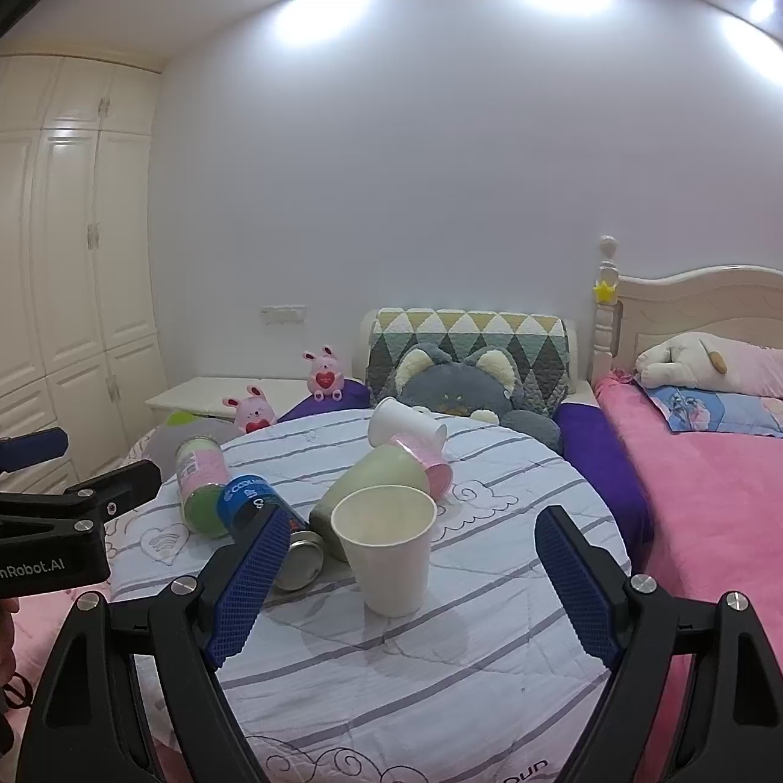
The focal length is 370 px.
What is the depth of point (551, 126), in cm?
91.6
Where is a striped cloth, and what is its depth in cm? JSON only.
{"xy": [482, 686], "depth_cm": 19.0}
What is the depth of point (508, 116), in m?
0.943
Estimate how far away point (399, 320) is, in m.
1.241
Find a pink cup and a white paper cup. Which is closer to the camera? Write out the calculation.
Pink cup: pixel (432, 461), depth ≈ 37.7 cm
White paper cup: pixel (385, 526), depth ≈ 27.7 cm
Compare the depths: 27.7 < 37.7
Closer to the camera: white paper cup
